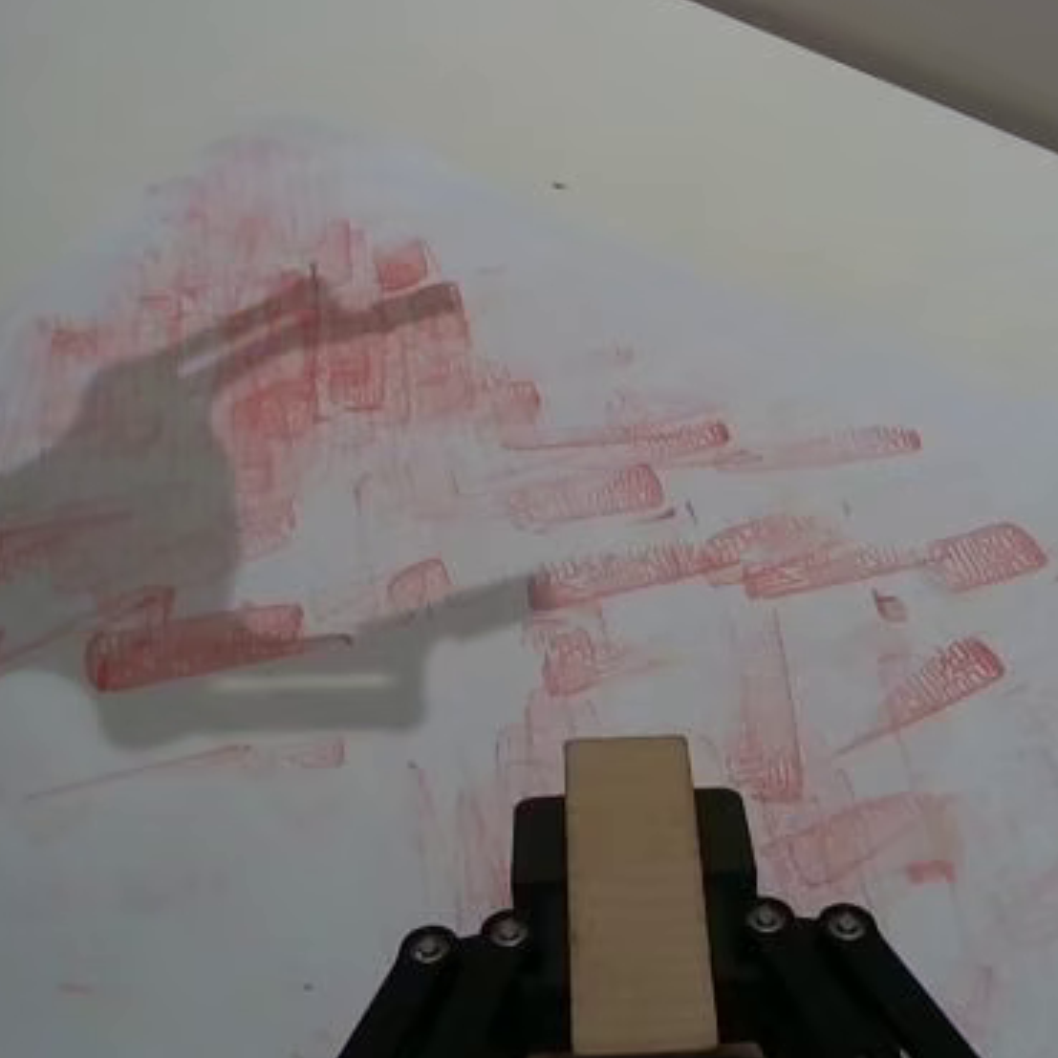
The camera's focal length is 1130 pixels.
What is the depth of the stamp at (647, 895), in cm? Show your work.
Real size ≈ 1.7 cm
Edge pixels: (568, 899), (703, 893)
Apparent size = √((703 − 568)² + (899 − 893)²) = 135 px
Distance = focal length × real size / apparent size = 1130 × 1.7 / 135 = 14.2 cm
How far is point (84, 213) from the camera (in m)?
0.292
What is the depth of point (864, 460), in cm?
23.1
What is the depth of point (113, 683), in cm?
21.1
